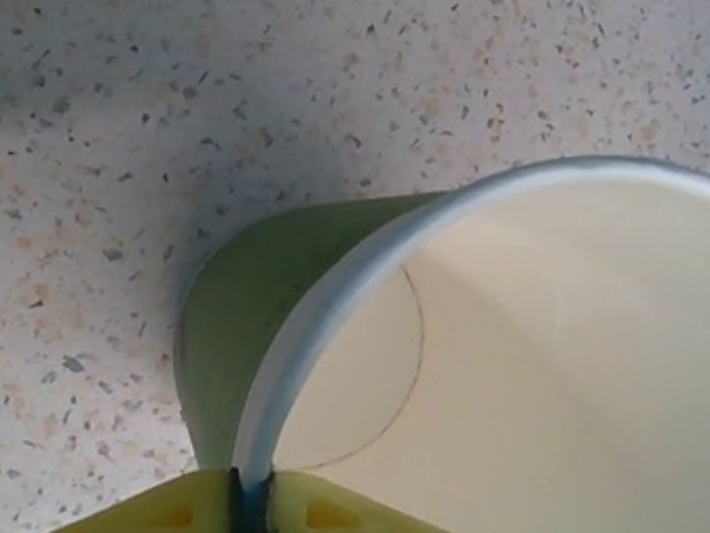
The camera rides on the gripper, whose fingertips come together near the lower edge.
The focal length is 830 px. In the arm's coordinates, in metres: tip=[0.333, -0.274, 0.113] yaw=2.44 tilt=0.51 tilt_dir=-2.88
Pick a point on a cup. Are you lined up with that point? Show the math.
Cup: at (588, 364)
Where the gripper would land: (119, 339)
Gap right in the picture ≈ 0.074 m
Gap up in the picture ≈ 0.004 m
Picture right, in the arm's axes = (cos(yaw), sin(yaw)) = (cos(2.44), sin(2.44)) = (-0.764, 0.645)
Picture up, in the arm's axes = (-sin(yaw), cos(yaw)) = (-0.645, -0.764)
Move = gap right × picture right + gap up × picture up = 0.074 × (-0.764, 0.645) + 0.004 × (-0.645, -0.764) = (-0.059, 0.045) m
New position = tip + move = (0.333, -0.274) + (-0.059, 0.045) = (0.274, -0.229) m
Length of the move = √((-0.059)² + 0.045²) = 0.074 m
Lined up (within 0.02 m)? 0.074 ≥ 0.02, so no
